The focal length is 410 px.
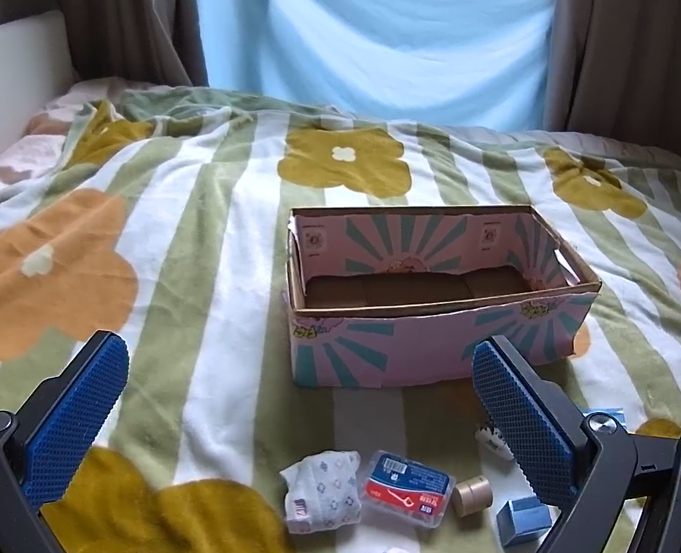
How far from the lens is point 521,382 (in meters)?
0.09

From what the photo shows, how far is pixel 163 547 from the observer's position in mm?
257

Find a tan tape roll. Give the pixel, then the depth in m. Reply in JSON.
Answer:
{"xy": [473, 496], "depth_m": 0.302}

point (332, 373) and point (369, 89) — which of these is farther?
point (369, 89)

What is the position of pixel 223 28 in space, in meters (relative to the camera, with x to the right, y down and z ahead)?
(-0.329, -0.704, 0.983)

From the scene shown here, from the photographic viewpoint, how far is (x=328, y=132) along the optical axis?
80.3cm

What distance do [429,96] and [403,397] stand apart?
1.00 metres

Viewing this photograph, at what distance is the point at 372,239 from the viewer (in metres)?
0.48

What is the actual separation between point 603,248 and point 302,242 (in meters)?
0.51

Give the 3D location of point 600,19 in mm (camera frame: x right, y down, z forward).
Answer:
(712, -632, 758)

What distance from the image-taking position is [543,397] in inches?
3.28

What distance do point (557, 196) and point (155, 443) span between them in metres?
0.78

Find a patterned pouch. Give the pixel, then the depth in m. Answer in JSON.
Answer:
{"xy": [325, 492], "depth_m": 0.291}

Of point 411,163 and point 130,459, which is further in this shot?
point 411,163

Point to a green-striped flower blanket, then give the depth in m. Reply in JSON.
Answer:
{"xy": [182, 239], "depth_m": 0.487}

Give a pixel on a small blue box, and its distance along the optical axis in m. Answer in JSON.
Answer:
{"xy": [521, 522], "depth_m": 0.276}

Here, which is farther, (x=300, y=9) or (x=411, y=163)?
(x=300, y=9)

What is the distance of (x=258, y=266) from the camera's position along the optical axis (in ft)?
1.61

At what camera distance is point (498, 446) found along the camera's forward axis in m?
0.35

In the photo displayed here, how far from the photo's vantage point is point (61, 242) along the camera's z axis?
416 mm

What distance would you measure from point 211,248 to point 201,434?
23.7 cm
